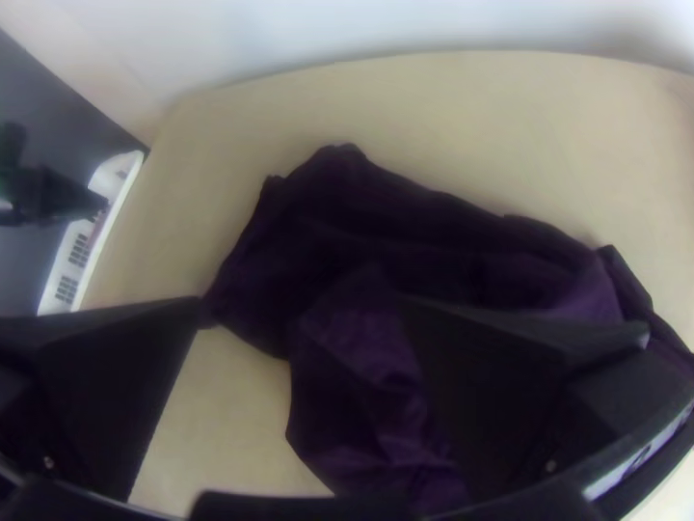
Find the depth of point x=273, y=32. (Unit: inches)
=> 20.8 inches
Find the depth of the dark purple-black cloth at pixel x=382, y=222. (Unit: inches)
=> 10.5 inches
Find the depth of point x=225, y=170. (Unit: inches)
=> 17.5 inches
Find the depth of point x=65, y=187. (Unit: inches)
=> 8.2 inches
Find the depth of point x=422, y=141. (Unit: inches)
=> 12.7 inches
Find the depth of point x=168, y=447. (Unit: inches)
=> 12.2 inches
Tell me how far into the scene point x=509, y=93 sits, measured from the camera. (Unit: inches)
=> 11.6 inches
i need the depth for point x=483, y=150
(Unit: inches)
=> 11.4 inches
